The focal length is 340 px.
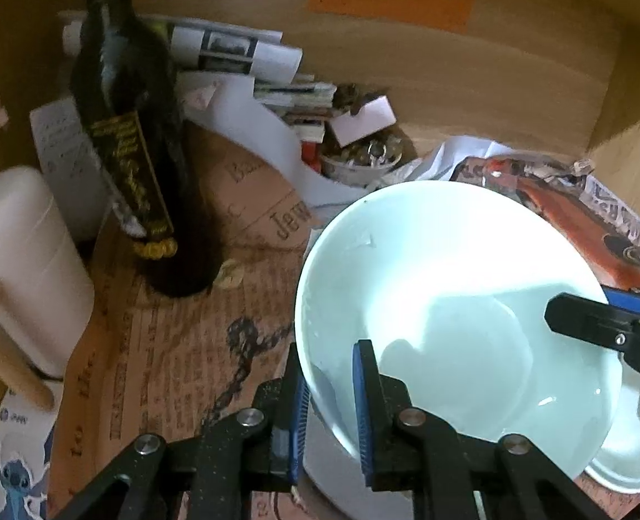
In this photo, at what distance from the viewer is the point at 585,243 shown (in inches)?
14.01

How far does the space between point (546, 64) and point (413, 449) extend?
1.819 ft

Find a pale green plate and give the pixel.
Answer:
(634, 444)

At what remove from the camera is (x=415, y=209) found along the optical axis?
0.526 feet

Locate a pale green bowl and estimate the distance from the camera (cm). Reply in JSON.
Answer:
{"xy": [445, 294], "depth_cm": 16.8}

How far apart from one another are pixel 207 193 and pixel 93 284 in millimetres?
121

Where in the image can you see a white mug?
(23, 266)

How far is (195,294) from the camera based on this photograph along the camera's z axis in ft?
0.902

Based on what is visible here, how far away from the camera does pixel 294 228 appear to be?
29.4 cm

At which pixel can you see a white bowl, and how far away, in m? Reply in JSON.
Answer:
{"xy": [463, 331], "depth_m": 0.157}

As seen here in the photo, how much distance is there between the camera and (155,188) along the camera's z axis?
20.2 cm

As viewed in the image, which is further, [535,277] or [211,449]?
[535,277]

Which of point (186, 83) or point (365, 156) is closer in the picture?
point (186, 83)

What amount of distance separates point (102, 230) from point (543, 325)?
0.337 meters

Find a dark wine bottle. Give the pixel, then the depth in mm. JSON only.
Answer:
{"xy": [134, 139], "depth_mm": 174}

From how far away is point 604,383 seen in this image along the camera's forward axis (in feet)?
0.342

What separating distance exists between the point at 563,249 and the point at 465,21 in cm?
36.5

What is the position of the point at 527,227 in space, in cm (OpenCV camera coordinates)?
(10.6, -1.7, 15.2)

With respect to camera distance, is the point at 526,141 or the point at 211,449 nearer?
the point at 211,449

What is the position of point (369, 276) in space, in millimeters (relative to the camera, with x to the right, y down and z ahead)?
(23, 8, 159)

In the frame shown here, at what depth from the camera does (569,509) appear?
4.1 centimetres

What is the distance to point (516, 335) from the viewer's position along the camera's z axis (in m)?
0.152
